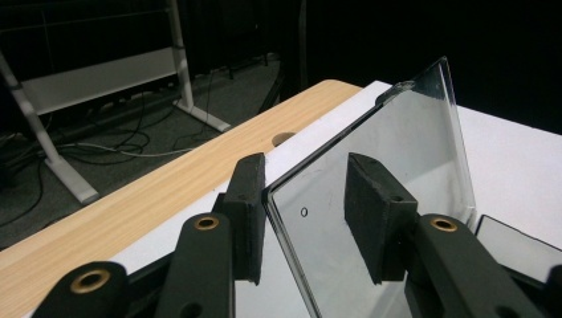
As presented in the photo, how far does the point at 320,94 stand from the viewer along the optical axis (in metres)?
0.543

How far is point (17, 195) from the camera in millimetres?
1236

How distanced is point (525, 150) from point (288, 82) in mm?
1274

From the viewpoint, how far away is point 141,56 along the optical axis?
146.8cm

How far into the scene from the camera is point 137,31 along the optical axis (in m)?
1.689

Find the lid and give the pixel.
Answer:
(398, 153)

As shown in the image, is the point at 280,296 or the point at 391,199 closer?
the point at 391,199

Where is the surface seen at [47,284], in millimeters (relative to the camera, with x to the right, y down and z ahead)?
(-193, 103, 235)

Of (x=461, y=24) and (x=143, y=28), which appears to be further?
(x=143, y=28)

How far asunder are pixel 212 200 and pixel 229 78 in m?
2.063

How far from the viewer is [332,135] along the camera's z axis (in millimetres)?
391

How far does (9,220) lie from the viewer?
1136 millimetres

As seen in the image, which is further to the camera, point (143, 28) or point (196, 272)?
point (143, 28)

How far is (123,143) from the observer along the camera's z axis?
1.511 metres

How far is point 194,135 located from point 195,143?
3.10 inches

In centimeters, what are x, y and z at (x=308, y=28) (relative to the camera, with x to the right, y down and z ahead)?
(12.3, -59.8, 131.2)

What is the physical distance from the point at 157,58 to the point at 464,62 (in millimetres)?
1411

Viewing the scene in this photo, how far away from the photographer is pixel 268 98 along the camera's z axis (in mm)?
1581
